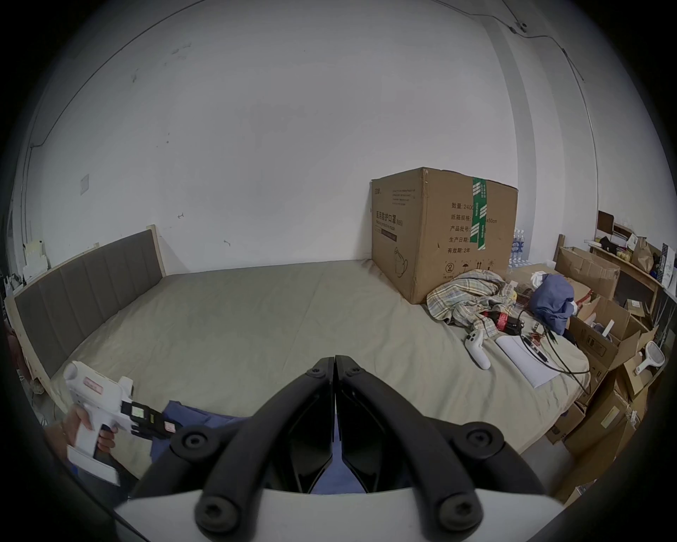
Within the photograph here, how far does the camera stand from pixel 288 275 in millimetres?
1041

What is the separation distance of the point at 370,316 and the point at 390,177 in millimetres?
620

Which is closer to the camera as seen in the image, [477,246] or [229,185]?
[477,246]

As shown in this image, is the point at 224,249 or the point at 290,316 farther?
the point at 224,249

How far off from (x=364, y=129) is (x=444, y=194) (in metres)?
0.75

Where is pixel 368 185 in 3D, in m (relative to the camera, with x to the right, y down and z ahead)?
(0.179, -0.519, 1.135)

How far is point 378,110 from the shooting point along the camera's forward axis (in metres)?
0.95

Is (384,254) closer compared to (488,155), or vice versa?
(384,254)

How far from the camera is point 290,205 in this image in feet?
3.68

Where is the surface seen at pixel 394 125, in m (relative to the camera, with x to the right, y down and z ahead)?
(0.343, -0.908, 0.999)

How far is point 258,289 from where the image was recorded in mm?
885

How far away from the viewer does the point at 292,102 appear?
0.89 m

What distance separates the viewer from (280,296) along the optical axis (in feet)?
2.68

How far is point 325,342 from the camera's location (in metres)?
0.54

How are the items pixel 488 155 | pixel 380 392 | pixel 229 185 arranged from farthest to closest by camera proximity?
pixel 488 155 → pixel 229 185 → pixel 380 392

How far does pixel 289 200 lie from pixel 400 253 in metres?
0.71

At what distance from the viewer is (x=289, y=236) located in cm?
118.6

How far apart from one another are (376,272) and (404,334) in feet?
1.74

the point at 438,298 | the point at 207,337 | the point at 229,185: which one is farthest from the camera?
the point at 229,185

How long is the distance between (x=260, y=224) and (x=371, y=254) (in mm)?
730

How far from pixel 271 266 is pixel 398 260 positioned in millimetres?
749

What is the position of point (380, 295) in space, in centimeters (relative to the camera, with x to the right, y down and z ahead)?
(17.2, 9.9, 79.8)

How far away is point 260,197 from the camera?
1.08 metres
